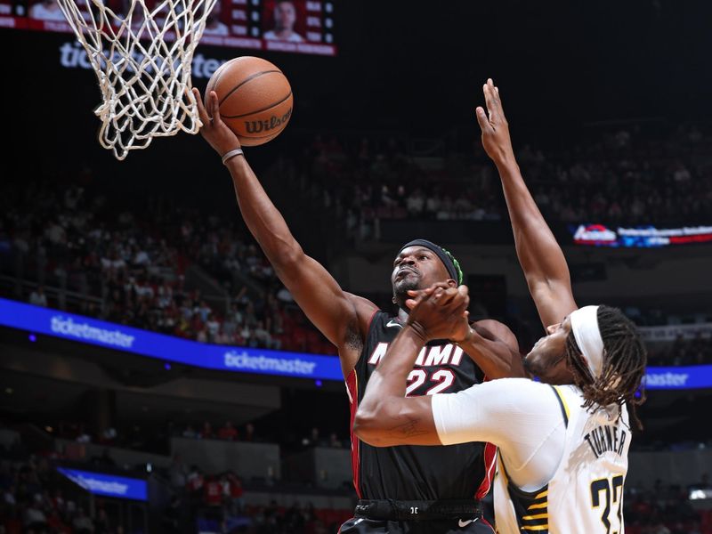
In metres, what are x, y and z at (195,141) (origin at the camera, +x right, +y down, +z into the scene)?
(-3.91, -3.04, 23.80)

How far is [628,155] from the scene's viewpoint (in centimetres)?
2509

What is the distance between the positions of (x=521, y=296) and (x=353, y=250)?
4.29 meters

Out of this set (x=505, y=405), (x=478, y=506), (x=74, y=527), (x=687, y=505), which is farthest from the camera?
(x=687, y=505)

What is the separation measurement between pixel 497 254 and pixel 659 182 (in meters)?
4.94

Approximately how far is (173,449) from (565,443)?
52.6 ft

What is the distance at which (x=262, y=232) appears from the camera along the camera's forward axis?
141 inches

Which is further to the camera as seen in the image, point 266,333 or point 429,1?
point 429,1

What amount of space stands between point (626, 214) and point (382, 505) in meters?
21.2

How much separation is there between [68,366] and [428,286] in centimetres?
1507

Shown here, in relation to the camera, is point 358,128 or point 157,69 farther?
point 358,128

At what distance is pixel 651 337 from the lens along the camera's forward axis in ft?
73.1

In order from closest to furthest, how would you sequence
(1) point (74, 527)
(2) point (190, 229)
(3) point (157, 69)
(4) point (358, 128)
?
(3) point (157, 69) → (1) point (74, 527) → (2) point (190, 229) → (4) point (358, 128)

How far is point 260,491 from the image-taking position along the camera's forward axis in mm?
16859

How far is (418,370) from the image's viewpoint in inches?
139

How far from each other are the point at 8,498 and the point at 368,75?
51.0 ft

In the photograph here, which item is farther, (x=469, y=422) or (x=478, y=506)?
(x=478, y=506)

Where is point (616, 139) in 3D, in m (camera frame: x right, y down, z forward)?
(6.80, -3.34, 25.53)

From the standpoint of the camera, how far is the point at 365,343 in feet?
11.7

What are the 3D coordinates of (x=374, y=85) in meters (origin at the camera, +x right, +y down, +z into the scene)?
(0.47, -4.64, 25.05)

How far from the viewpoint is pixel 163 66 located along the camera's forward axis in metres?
4.29

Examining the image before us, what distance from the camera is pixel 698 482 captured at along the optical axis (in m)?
20.5

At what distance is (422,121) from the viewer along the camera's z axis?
84.1 feet
